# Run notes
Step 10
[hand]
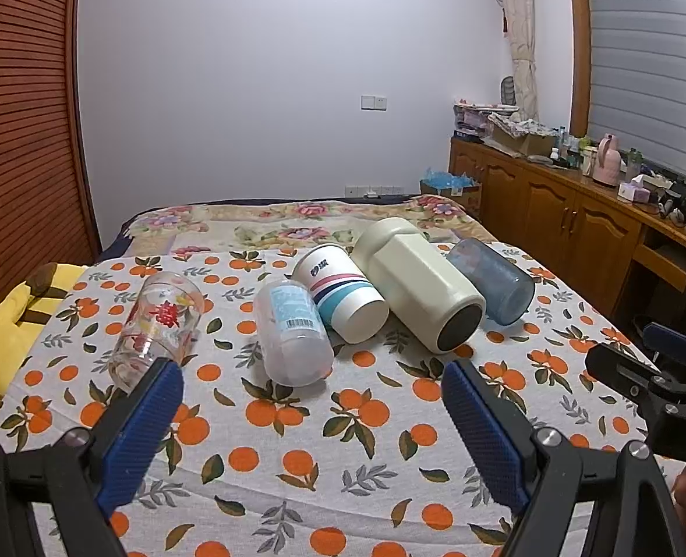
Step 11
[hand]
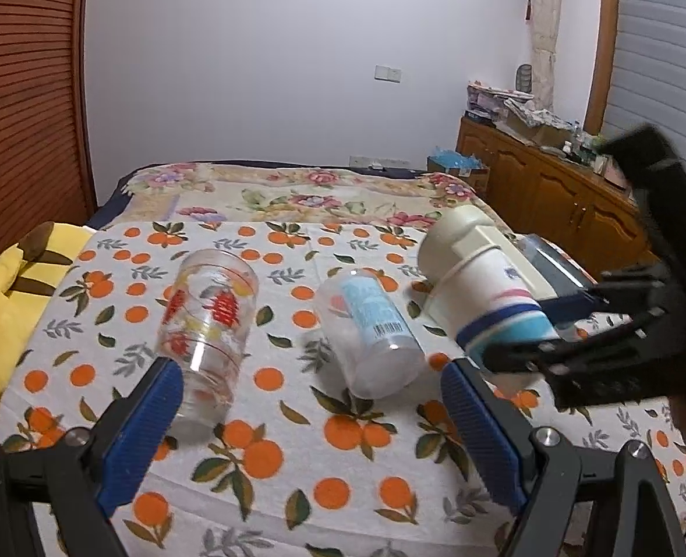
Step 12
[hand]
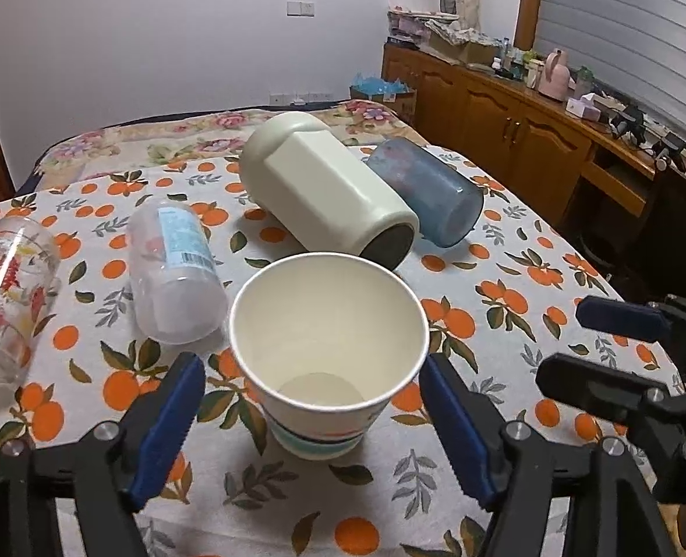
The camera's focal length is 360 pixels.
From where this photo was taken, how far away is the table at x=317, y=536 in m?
0.13 m.
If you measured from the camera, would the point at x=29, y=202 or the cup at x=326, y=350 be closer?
The cup at x=326, y=350.
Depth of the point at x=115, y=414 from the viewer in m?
0.16 m.
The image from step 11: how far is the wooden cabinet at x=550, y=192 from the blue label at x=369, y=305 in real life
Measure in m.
1.70 m.
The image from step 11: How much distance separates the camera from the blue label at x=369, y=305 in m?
0.24 m.
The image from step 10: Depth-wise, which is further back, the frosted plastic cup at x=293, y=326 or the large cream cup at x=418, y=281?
The large cream cup.
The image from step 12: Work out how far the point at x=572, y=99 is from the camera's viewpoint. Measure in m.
1.12 m.
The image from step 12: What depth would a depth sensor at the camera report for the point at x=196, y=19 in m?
1.45 m.
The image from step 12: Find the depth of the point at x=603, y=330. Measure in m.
0.16 m.
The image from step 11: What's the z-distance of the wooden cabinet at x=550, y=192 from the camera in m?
1.53 m.
